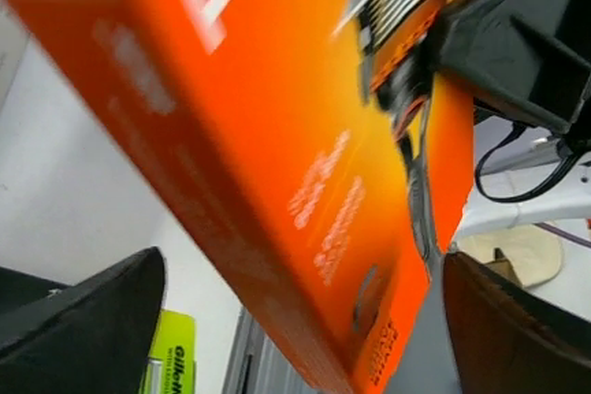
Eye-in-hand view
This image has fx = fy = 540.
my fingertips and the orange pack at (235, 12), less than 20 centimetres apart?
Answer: Yes.
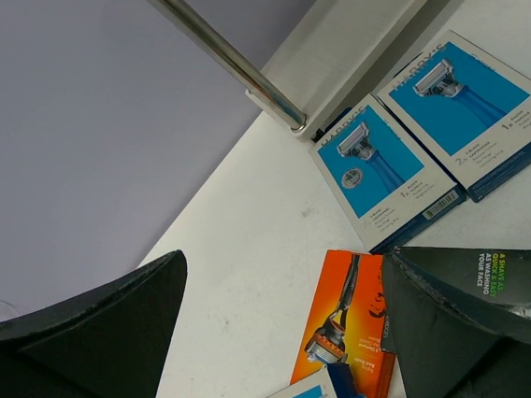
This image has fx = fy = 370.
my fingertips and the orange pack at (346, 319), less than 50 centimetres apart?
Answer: Yes.
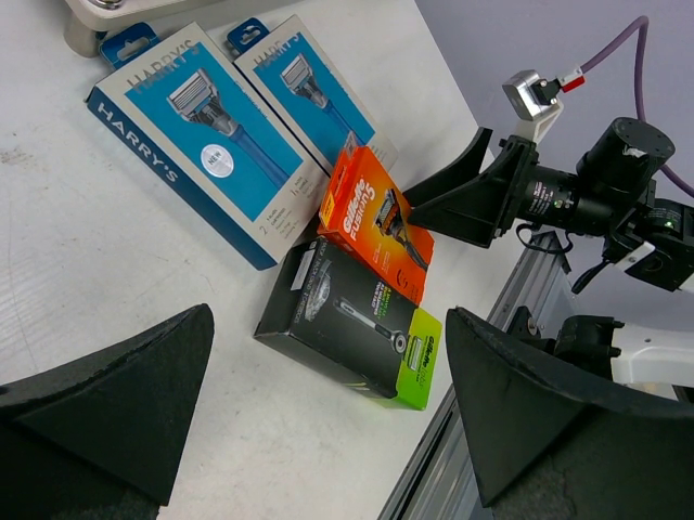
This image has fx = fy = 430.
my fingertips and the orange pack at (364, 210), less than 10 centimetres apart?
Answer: No.
